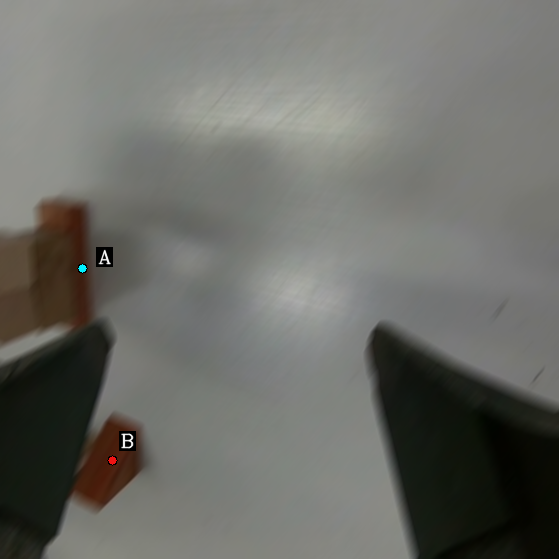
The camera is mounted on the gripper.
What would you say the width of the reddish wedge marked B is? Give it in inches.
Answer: 1.4 in
